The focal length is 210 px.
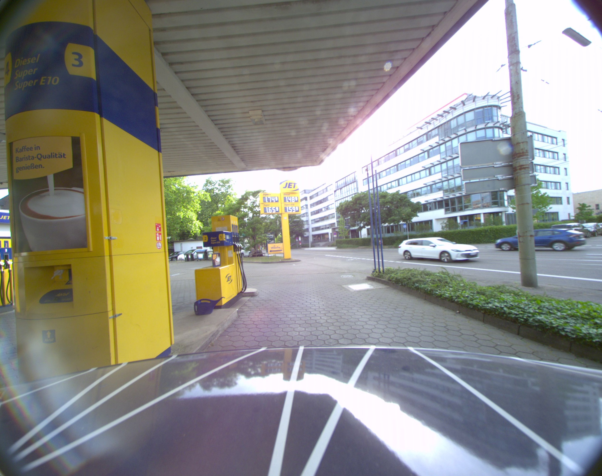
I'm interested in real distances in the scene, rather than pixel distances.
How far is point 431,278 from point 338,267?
863 cm

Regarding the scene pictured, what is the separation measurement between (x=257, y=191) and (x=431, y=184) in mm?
30599

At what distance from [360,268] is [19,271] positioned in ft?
43.9

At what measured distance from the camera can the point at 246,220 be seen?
88.9 ft

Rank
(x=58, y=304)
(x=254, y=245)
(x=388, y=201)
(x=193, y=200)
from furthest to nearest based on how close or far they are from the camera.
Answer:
(x=193, y=200), (x=388, y=201), (x=254, y=245), (x=58, y=304)

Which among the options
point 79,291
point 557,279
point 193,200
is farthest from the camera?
point 193,200

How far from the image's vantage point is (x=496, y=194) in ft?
20.5

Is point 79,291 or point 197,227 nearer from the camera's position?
point 79,291

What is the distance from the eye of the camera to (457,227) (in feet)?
102

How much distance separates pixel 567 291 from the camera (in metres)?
6.25

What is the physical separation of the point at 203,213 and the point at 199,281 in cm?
6594

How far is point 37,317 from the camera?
1.88m

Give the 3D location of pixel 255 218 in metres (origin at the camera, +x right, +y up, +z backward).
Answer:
(-5.45, 2.50, -24.53)

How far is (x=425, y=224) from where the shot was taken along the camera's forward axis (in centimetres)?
4416

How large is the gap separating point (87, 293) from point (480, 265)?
1466cm

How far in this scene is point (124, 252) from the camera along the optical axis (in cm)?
218

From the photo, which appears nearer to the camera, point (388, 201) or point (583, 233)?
point (583, 233)

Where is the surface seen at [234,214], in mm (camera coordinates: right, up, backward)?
(-8304, 3136, -25959)

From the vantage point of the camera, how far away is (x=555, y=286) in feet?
22.1

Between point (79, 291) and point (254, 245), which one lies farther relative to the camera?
point (254, 245)

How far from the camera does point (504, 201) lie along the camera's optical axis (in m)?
30.9

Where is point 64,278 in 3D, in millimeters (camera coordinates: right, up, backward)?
(-1994, -318, -1772)

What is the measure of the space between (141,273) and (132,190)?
0.93 meters
